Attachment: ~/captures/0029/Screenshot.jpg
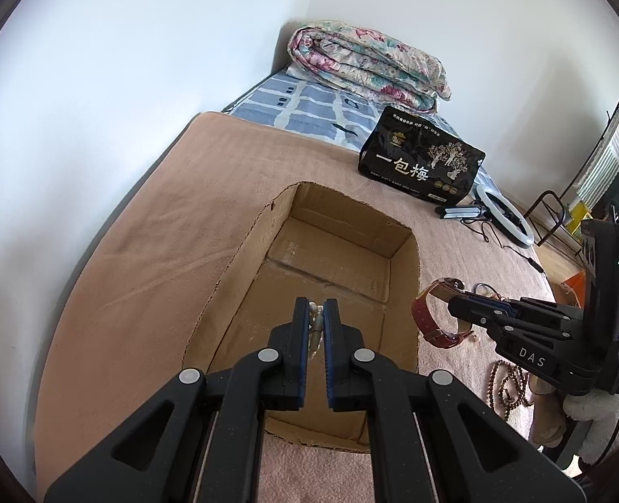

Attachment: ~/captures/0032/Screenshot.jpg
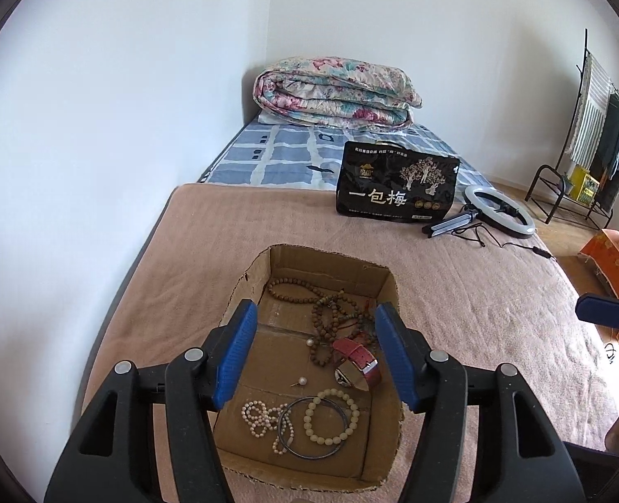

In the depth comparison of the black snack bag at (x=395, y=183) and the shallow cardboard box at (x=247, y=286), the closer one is the shallow cardboard box.
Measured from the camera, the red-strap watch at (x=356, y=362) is 21.8 centimetres away.
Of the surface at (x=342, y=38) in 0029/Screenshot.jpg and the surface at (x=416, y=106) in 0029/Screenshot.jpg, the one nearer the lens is the surface at (x=342, y=38) in 0029/Screenshot.jpg.
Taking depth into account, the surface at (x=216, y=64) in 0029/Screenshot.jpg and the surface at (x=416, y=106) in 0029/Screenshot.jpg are 89.8 centimetres apart.
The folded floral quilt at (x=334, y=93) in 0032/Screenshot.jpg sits 91.7 centimetres from the camera.
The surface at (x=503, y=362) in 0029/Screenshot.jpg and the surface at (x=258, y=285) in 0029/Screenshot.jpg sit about 37.8 centimetres from each other.
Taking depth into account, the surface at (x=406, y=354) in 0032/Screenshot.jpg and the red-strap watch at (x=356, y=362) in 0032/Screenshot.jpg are 15.2 centimetres apart.
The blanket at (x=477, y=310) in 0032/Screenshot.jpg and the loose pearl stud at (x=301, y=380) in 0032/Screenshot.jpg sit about 29.7 centimetres from each other.
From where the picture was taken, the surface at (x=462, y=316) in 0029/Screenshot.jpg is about 18.0 centimetres away.
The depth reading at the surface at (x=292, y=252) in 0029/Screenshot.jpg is 30.2 centimetres.
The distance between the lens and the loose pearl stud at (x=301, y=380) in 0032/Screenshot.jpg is 24.9 centimetres.
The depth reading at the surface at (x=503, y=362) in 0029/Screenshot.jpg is 27.7 centimetres.
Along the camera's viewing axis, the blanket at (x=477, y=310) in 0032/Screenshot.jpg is 33.8 centimetres out.
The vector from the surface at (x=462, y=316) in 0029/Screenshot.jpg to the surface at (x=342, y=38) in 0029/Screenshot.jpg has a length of 103.7 centimetres.
